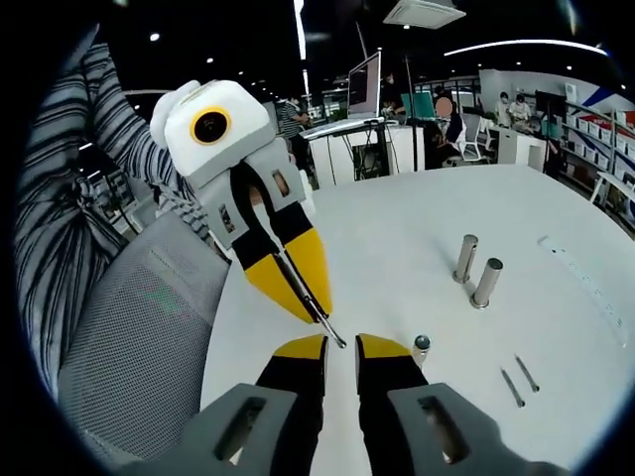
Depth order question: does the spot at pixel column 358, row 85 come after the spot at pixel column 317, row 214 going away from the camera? Yes.
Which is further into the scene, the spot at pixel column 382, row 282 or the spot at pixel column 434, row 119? spot at pixel column 434, row 119
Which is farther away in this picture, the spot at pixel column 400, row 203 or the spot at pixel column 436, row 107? spot at pixel column 436, row 107
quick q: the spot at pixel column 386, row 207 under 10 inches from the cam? No.
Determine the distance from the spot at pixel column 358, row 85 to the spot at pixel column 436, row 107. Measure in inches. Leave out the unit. 58.3
